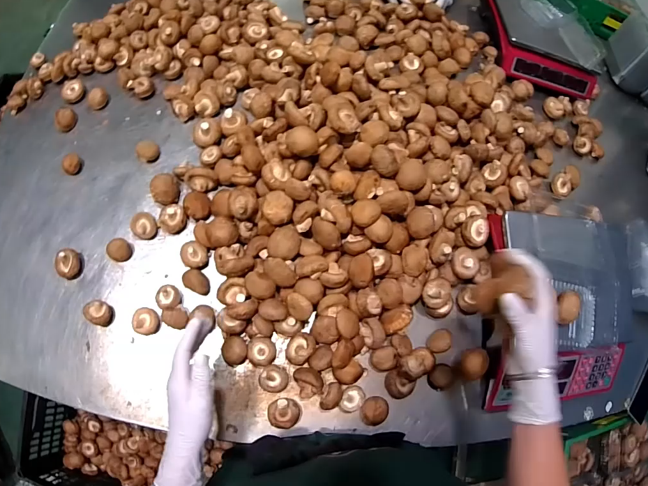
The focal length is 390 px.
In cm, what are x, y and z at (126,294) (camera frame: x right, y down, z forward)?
(-31.0, 8.8, 56.6)

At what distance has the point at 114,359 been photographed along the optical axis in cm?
53.3

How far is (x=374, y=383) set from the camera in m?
0.566

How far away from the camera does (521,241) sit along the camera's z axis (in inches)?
21.55

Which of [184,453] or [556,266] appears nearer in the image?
[184,453]

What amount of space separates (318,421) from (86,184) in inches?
22.19

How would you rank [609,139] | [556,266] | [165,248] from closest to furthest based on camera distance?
[556,266] < [165,248] < [609,139]

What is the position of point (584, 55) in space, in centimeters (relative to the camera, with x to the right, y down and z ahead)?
(68.4, -44.9, 75.9)

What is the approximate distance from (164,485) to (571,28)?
1.266 m

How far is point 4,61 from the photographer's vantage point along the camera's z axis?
164.5 cm

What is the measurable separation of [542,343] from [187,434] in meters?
0.378

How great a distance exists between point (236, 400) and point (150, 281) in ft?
0.750

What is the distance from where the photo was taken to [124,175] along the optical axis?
0.634 m

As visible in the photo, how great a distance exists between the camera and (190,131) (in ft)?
2.214

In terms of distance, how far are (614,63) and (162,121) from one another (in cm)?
133.2

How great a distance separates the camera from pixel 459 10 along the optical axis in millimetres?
945

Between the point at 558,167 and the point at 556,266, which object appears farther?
the point at 558,167

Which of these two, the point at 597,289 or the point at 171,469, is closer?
the point at 171,469

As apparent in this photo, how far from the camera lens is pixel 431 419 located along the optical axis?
0.560 m

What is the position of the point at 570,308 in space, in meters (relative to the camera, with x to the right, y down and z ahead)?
(0.361, 0.104, 0.488)

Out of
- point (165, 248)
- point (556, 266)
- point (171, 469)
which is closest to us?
point (171, 469)

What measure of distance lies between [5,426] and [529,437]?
5.876 ft

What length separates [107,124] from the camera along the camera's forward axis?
66.0cm
